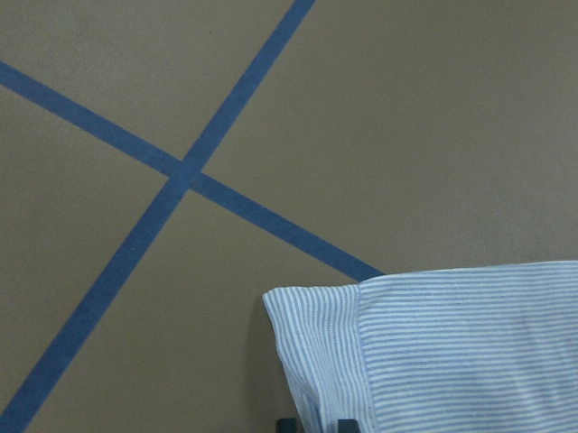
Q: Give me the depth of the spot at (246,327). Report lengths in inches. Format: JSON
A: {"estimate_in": 6.9}
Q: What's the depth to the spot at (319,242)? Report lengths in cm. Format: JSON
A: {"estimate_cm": 19.7}
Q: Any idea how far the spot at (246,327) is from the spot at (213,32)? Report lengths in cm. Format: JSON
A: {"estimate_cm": 15.5}
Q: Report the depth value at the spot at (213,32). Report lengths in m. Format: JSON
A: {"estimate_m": 0.225}
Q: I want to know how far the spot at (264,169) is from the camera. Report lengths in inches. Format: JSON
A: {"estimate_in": 8.0}
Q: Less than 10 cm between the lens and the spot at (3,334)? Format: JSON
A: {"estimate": false}
